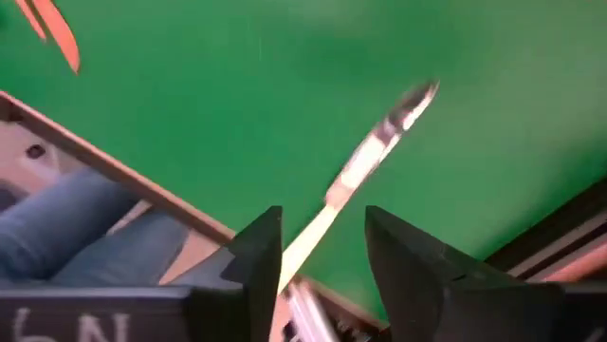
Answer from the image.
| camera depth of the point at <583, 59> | 0.15 meters |
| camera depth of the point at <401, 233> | 0.08 meters |
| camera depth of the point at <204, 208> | 0.27 meters |
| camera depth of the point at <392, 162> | 0.20 meters |
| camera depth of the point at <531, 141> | 0.18 meters |
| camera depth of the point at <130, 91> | 0.22 meters |
